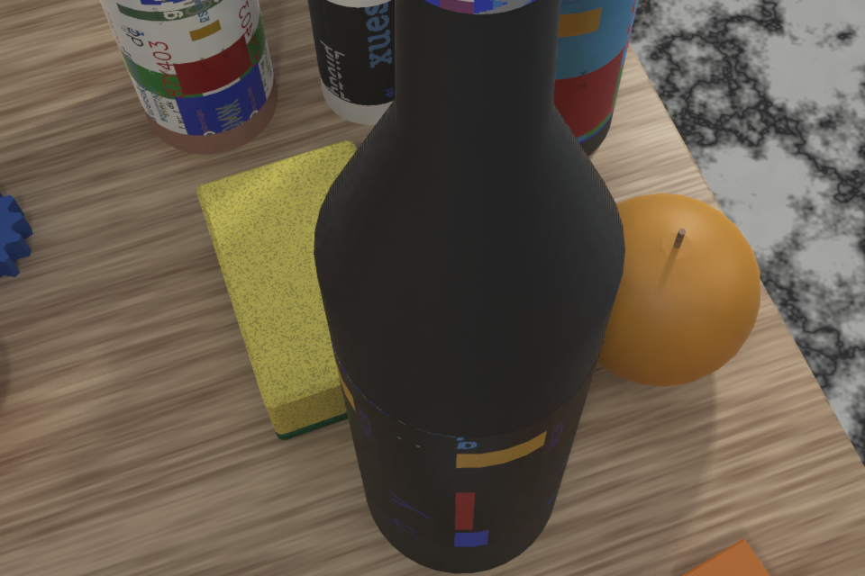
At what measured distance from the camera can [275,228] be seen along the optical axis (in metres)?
0.45

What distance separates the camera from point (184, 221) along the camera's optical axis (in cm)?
49.2

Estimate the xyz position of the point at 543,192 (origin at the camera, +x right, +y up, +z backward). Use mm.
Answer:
(23, 20, -227)

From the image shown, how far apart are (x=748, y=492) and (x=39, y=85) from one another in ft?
1.21

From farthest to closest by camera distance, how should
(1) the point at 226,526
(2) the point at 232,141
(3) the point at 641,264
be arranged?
(2) the point at 232,141 → (1) the point at 226,526 → (3) the point at 641,264

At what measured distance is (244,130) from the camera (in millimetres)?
503

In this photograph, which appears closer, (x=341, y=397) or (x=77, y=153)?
(x=341, y=397)

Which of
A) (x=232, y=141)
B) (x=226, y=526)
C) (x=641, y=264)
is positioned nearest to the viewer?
(x=641, y=264)

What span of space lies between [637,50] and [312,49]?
3.066 feet

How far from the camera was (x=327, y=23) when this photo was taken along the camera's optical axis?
46.0 cm

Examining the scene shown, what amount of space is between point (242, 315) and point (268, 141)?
11.4 centimetres

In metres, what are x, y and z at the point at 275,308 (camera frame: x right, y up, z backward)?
(-0.061, -0.008, -0.429)

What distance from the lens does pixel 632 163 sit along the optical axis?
503 mm

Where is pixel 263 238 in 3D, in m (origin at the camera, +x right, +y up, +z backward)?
(-0.067, 0.020, -0.443)

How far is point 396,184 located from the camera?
22.8 centimetres

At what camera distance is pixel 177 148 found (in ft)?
1.67

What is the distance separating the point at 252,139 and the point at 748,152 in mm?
937

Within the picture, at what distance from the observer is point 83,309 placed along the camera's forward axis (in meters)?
0.47

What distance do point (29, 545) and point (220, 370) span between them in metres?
0.10

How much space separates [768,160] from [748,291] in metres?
0.96

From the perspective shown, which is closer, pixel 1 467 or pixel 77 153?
pixel 1 467

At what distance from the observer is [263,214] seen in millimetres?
448

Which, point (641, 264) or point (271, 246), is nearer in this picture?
point (641, 264)
